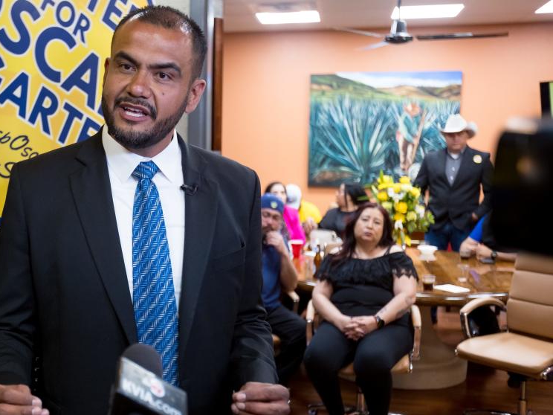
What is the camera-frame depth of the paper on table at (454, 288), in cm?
423.4
